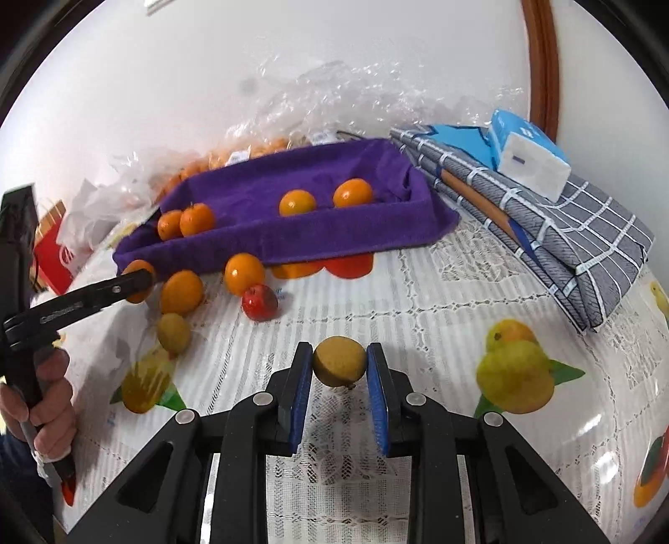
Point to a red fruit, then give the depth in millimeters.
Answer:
(260,302), 162 millimeters

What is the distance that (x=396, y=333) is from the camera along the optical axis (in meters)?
0.15

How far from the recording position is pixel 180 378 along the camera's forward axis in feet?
0.47

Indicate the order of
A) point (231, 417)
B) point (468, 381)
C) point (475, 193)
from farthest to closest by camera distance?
point (475, 193)
point (468, 381)
point (231, 417)

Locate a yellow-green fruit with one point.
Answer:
[173,333]

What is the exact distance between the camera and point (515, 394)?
106mm

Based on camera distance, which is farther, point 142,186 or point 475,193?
point 142,186

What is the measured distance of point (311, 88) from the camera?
0.38m

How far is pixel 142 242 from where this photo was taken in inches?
9.55

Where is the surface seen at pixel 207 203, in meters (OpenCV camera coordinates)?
(-0.193, -0.119, 0.328)

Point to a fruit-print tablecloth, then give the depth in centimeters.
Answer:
(439, 293), 16.5 centimeters

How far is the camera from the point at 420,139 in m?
0.25

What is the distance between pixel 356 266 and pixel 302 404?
130 mm

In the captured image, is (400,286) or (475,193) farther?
(475,193)

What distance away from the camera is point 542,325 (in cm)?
13.2

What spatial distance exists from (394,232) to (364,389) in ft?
0.39

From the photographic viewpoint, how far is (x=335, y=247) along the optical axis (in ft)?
0.65

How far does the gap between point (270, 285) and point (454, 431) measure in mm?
165

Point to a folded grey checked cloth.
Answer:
(564, 234)

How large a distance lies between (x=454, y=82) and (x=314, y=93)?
28.6cm

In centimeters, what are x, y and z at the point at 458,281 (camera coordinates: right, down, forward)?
(8.4, -0.3, 17.0)

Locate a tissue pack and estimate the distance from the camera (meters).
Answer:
(531, 161), 0.198 meters

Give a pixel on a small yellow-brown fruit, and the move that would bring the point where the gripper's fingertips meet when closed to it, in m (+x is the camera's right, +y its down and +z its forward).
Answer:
[339,356], offset (-0.001, -0.006, -0.021)
